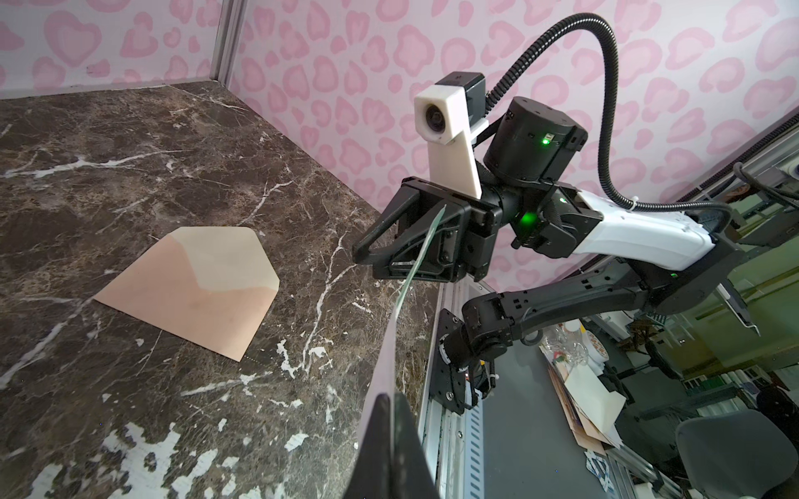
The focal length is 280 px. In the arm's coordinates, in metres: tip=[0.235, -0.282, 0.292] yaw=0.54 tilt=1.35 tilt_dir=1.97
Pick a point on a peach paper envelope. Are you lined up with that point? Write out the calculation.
Peach paper envelope: pixel (201, 285)
Spot straight below the gripper: below the picture
Gap right in the picture ≈ -0.110 m
Gap up in the picture ≈ 0.212 m
Picture right, in the arm's axes = (cos(yaw), sin(yaw)) = (cos(0.54), sin(0.54)) = (0.858, 0.514)
Picture up, in the arm's axes = (-sin(yaw), cos(yaw)) = (-0.514, 0.858)
Move = gap right * picture right + gap up * picture up = -0.110 * (0.858, 0.514) + 0.212 * (-0.514, 0.858) = (-0.203, 0.125) m
New position = tip + move = (0.235, -0.282) + (-0.203, 0.125) = (0.032, -0.157) m
Distance to move = sqrt((-0.203)^2 + 0.125^2) = 0.238 m
Lined up (within 0.02 m)? 0.238 >= 0.02, so no
